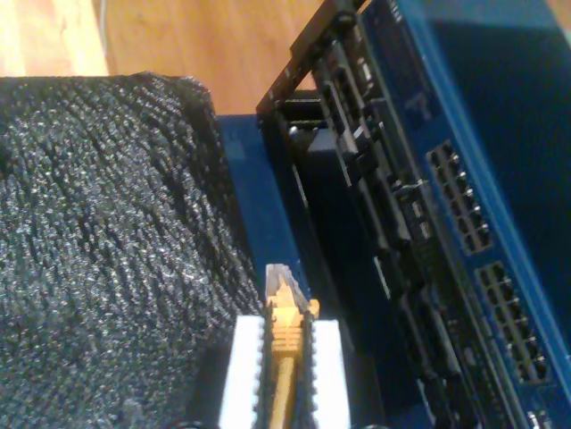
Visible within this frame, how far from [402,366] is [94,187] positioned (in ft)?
1.062

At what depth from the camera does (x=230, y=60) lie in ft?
5.325

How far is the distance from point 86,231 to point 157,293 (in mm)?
82

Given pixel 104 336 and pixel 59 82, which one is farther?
pixel 59 82

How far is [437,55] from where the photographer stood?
0.430 meters

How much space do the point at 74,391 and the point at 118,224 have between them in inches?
5.68

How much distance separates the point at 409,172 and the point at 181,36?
1.289 metres

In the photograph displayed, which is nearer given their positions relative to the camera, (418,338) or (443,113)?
(443,113)

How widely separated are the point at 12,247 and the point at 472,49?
0.412m

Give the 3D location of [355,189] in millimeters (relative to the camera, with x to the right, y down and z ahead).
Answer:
(59, -22, 503)

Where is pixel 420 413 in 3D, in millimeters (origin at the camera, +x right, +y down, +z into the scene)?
(111, 174, 475)

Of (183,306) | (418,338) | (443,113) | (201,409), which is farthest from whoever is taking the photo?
(183,306)

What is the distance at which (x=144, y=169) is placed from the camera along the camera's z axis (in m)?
0.519

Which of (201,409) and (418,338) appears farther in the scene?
(418,338)

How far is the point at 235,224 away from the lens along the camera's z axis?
1.801 feet

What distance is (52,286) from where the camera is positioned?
452 millimetres

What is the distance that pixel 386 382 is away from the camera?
0.522 m

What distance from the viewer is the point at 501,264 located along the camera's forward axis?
39.4cm

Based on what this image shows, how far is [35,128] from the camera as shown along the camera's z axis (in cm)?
48.2

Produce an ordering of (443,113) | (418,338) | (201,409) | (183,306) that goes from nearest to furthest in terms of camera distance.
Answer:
1. (201,409)
2. (443,113)
3. (418,338)
4. (183,306)

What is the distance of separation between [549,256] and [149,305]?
331 millimetres

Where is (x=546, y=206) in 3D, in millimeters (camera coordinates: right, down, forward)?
(199, -5, 429)

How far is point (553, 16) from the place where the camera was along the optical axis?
538 millimetres
